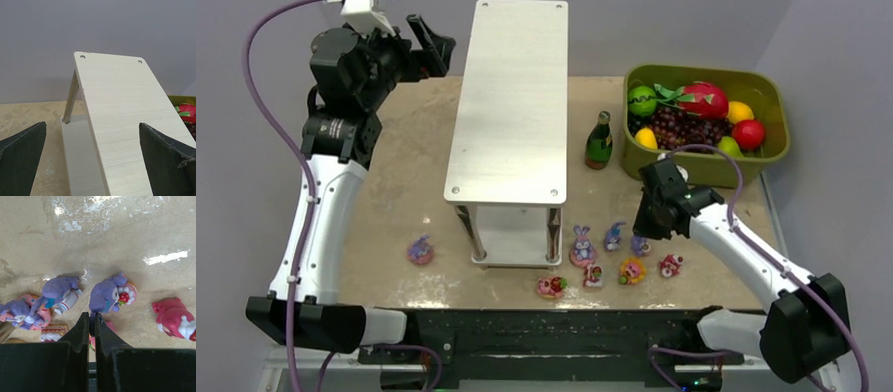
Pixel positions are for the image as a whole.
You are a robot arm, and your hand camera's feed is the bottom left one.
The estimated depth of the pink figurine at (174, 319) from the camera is 0.175 m.
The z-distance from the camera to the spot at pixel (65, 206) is 0.184 m.
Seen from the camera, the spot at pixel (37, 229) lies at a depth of 0.200 m.
